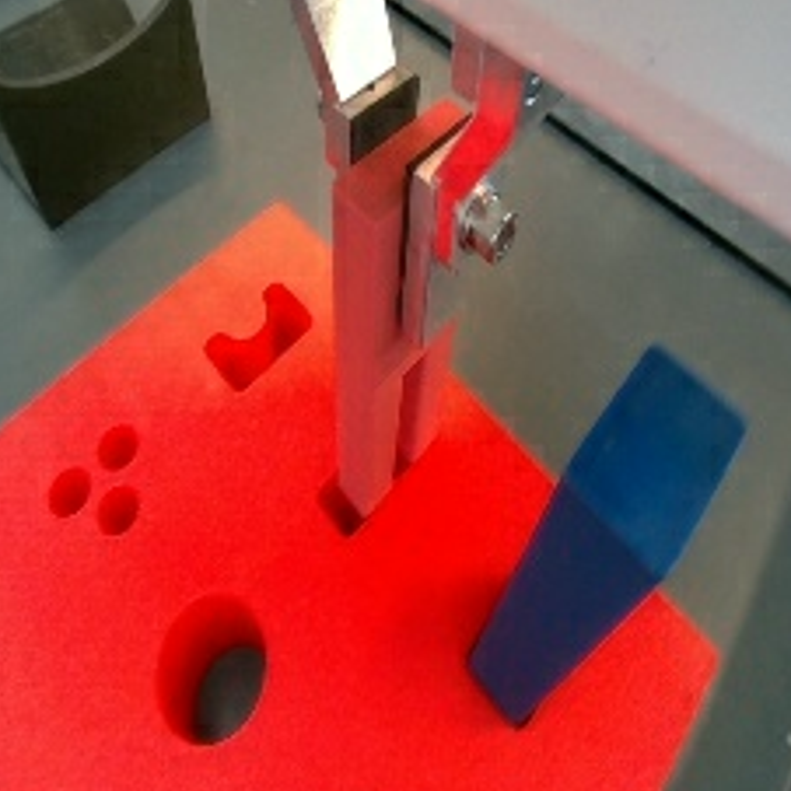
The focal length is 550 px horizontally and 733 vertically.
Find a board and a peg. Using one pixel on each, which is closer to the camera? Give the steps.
Board: at (334, 628), depth ≈ 18.2 cm
Peg: at (610, 540), depth ≈ 9.4 cm
Depths: 9.4 < 18.2
Answer: peg
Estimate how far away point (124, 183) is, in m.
0.345
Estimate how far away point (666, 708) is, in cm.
17.3
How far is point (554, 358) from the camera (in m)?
0.292
